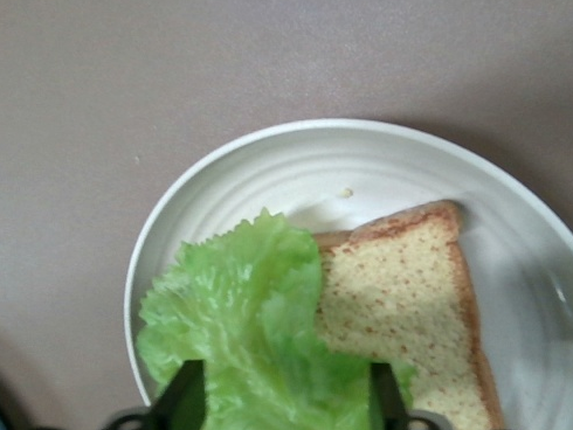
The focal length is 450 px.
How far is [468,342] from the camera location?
0.530 feet

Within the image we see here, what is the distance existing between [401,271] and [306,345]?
0.044 m

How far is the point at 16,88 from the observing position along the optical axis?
0.235 metres

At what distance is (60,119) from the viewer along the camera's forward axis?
230mm

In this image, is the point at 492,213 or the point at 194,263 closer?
the point at 492,213

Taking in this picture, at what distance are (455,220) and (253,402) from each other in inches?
3.88

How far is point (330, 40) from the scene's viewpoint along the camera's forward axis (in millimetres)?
172

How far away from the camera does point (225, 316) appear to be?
169mm

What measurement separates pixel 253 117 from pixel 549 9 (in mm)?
115

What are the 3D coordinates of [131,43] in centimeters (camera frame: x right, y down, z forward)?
(-6.8, -7.5, 20.4)

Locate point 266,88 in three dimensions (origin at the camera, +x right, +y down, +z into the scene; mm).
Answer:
(-8, -52, 187)

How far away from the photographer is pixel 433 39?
159 mm

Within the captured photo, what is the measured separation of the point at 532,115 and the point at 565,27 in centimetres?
2.9

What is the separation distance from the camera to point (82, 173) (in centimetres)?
23.4

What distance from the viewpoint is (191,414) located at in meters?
0.142

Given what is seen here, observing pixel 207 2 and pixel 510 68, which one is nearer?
pixel 510 68

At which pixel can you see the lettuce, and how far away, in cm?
[260,334], 16.8 cm
